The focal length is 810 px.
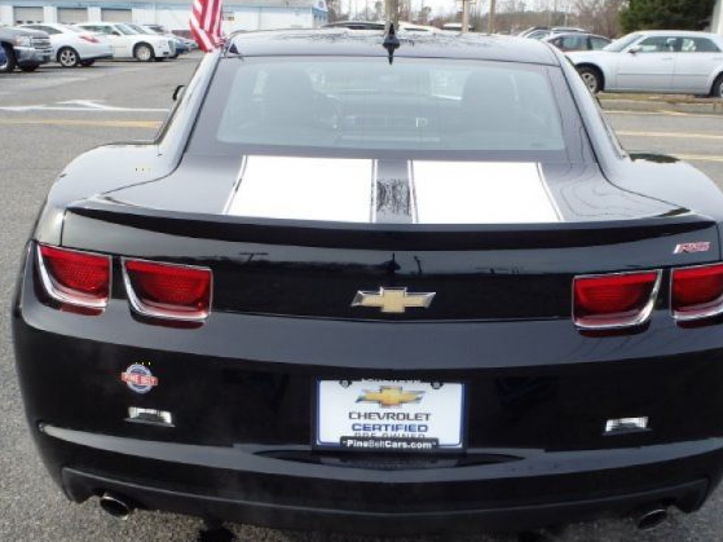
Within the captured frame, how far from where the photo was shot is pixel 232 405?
1895 mm

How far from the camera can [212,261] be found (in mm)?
1877

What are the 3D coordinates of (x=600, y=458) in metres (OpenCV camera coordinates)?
(0.58, 0.45, 1.91)

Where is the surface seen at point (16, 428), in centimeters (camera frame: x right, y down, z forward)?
(-132, 60, 311)

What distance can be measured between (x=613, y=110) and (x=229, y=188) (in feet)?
47.5

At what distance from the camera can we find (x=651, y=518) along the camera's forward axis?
2.03 m

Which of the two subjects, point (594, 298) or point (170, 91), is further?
point (170, 91)

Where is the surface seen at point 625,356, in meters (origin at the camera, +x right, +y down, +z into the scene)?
(0.62, 0.20, 1.87)

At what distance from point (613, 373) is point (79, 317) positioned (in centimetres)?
129

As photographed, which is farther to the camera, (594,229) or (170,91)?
(170,91)

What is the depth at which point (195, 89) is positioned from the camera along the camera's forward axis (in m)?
2.81

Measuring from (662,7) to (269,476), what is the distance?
2123 inches

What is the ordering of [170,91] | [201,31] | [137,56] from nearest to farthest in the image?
[201,31]
[170,91]
[137,56]

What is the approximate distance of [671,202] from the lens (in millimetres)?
2104

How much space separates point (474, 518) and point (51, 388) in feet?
3.57

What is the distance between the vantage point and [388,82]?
284 centimetres

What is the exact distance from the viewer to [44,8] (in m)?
65.7

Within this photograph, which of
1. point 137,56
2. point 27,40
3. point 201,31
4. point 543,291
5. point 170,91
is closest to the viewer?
point 543,291

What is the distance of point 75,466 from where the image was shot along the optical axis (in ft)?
6.69

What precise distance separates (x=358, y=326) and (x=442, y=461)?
0.38 meters

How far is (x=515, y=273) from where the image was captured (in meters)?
1.84

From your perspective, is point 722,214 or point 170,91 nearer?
point 722,214

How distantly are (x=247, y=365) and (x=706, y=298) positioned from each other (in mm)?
1136
